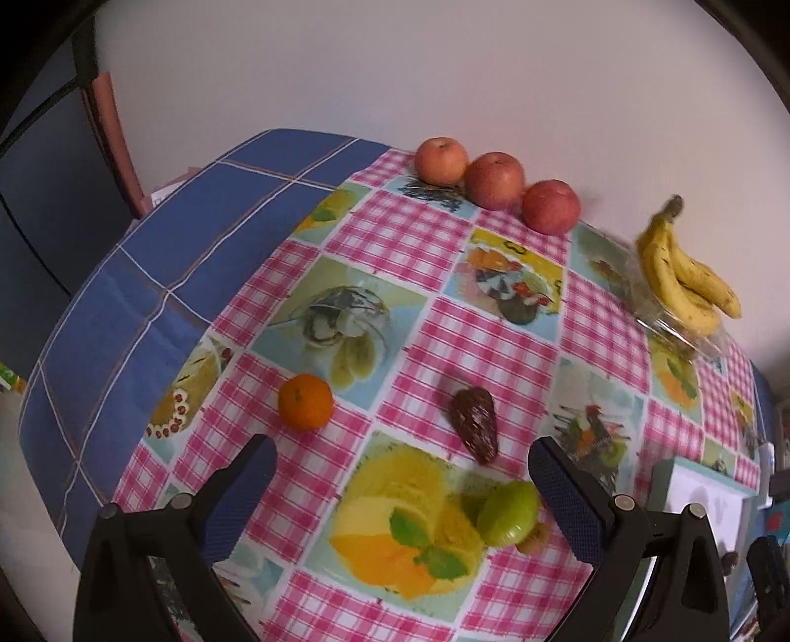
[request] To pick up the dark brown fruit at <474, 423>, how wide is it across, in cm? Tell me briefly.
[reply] The dark brown fruit at <474, 423>: about 3.0 cm.
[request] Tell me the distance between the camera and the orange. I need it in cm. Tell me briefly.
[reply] 18.6 cm from the camera.
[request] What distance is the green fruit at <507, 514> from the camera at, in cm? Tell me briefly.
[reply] It's roughly 16.0 cm from the lens.
